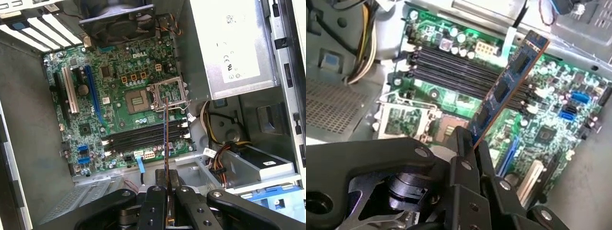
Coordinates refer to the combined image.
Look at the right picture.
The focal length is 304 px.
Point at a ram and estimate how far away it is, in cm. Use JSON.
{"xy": [511, 77], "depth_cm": 14.5}
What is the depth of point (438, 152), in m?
0.131
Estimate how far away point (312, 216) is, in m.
0.065
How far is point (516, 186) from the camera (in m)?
0.415
